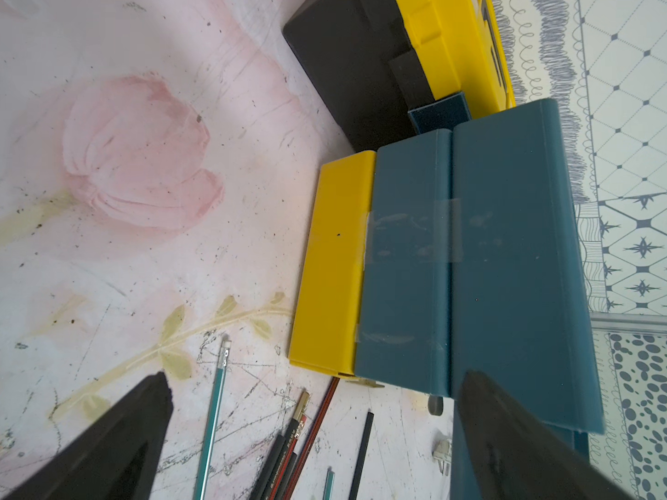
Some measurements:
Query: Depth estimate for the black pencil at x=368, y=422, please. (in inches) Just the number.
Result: 15.3
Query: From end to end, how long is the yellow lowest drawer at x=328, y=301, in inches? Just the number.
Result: 7.9
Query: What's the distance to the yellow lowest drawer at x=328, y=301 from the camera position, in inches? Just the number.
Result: 11.1
